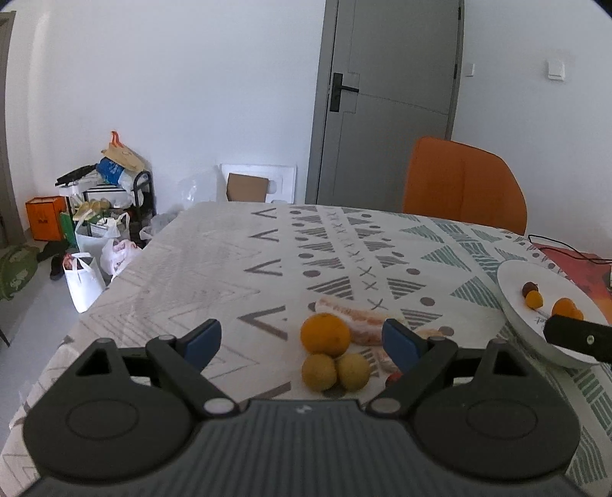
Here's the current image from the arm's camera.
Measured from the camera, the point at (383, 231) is 43 centimetres away.
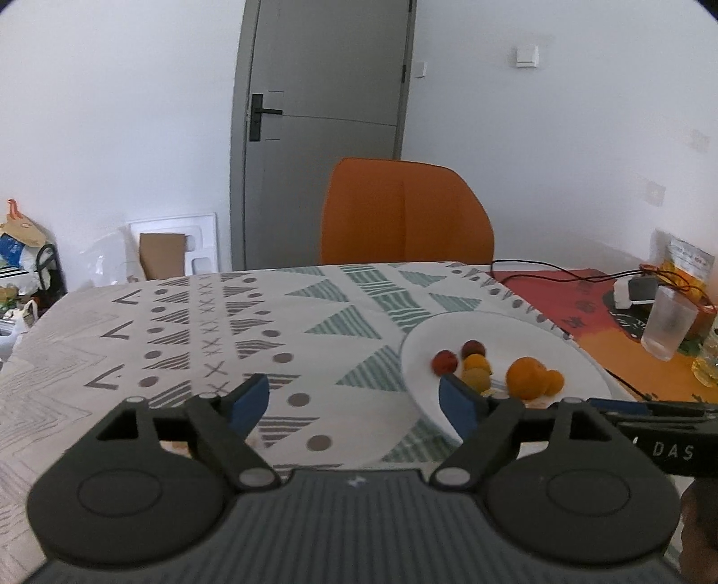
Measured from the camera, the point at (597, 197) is 70 centimetres away.
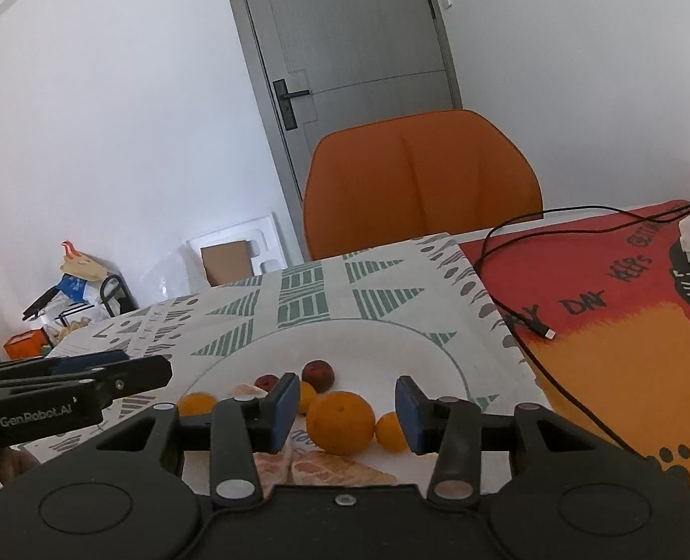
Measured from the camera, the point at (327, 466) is 19 centimetres away.
